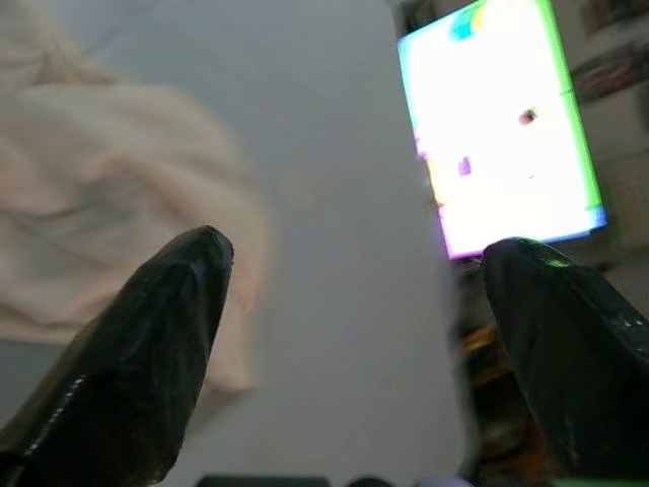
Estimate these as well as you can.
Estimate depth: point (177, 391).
0.074 m.
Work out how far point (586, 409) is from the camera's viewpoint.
0.068 m.
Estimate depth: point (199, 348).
0.083 m.
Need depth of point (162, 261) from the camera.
0.078 m.
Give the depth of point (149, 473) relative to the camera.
0.069 m.
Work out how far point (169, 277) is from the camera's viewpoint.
0.074 m.
